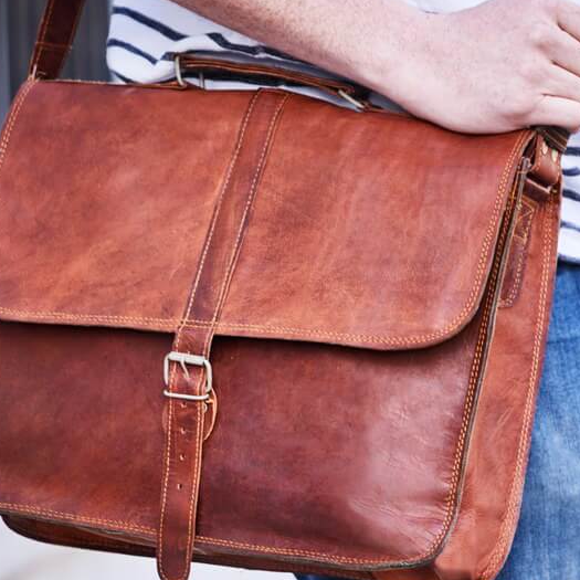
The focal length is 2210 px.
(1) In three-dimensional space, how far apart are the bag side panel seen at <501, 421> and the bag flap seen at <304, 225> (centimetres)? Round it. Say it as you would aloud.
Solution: eighteen centimetres
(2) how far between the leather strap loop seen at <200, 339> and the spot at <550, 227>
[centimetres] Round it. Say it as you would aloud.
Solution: twenty-three centimetres
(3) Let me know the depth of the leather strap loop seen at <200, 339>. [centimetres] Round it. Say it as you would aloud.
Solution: one hundred thirty-seven centimetres
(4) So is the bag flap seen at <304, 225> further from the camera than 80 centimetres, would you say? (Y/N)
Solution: Y
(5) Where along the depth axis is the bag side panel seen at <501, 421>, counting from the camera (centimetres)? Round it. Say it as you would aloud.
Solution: one hundred thirty-seven centimetres
